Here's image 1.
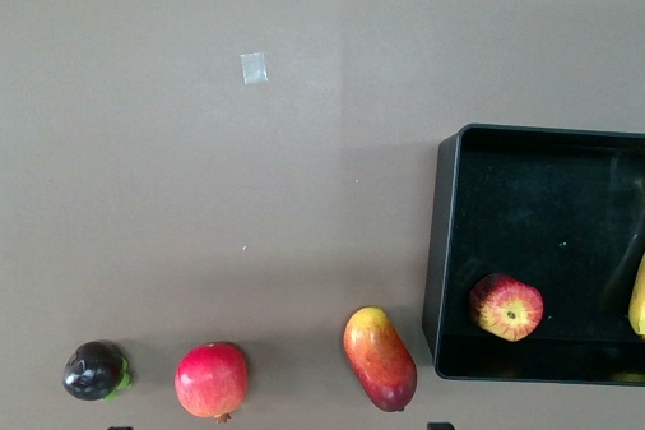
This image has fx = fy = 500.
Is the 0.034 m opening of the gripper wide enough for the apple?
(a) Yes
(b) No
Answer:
b
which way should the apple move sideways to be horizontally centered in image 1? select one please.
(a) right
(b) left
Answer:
b
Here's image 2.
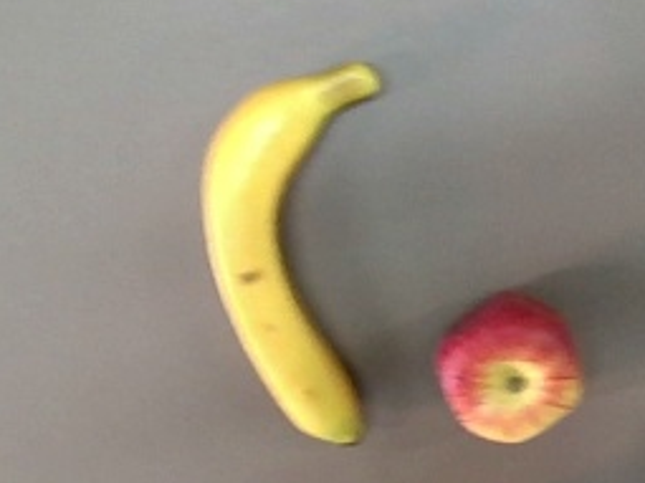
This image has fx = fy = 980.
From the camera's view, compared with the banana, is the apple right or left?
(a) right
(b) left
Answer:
a
